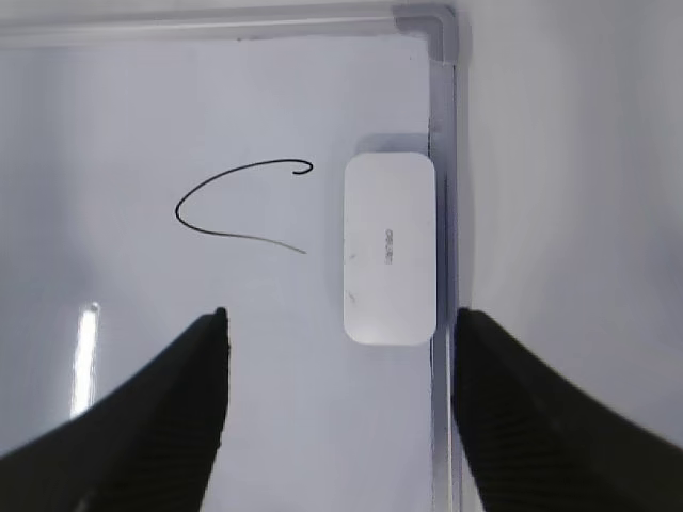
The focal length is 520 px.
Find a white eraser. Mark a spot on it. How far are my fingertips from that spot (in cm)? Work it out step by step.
Where the fingertips would meet: at (339, 346), depth ≈ 12.1 cm
White eraser: at (390, 189), depth ≈ 35.1 cm
Forward = object depth - fingertip depth = 35.1 - 12.1 = 23.0 cm
Right of the fingertips ≈ 3.2 cm
Down from the fingertips ≈ -5.7 cm
Straight-line distance = √(forward² + right² + down²) = √(23.0² + 3.2² + (-5.7)²) = 23.9 cm
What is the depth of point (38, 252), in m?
0.407
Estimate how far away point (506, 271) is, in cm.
37.2
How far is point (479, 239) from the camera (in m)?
0.376
